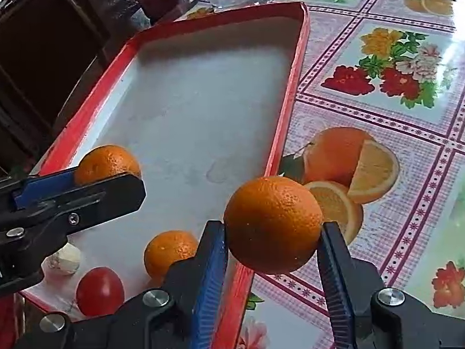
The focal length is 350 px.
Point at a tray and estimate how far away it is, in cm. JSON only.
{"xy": [198, 98], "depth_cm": 30.5}
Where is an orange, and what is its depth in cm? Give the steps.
Position in the image: (275, 220)
Opposite edges: (259, 272), (284, 177)
Apparent span = √((284 - 259)² + (272 - 177)²) = 98 px
True span ≈ 3.4 cm
Depth = focal length × true span / apparent span = 350 × 3.4 / 98 = 12.1 cm
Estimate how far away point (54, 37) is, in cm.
101.6
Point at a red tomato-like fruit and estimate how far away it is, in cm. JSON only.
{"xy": [99, 292], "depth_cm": 17.5}
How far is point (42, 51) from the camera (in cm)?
101.1
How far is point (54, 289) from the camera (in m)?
0.213
